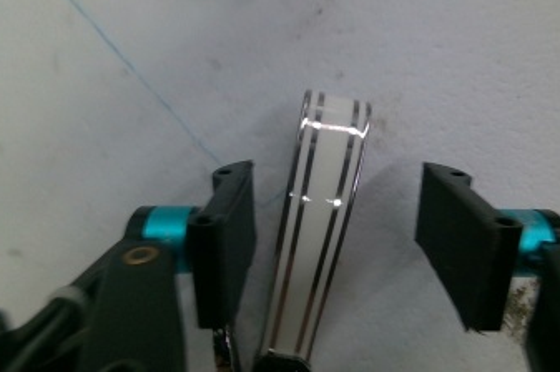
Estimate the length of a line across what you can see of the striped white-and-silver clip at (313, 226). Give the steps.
True size ≈ 1.6 cm
Endpoints: (281, 220), (345, 233)
Size in pixels = √((345 − 281)² + (233 − 220)²) = 65 px
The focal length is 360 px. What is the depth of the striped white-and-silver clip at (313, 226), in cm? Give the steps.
Distance from the camera = focal length × true size ÷ size in pixels = 360 × 1.6 ÷ 65 = 8.9 cm
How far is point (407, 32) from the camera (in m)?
0.11
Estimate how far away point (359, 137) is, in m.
0.09
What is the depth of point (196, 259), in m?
0.07
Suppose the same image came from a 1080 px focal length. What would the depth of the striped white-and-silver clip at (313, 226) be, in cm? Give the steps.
Distance from the camera = focal length × true size ÷ size in pixels = 1080 × 1.6 ÷ 65 = 26.6 cm
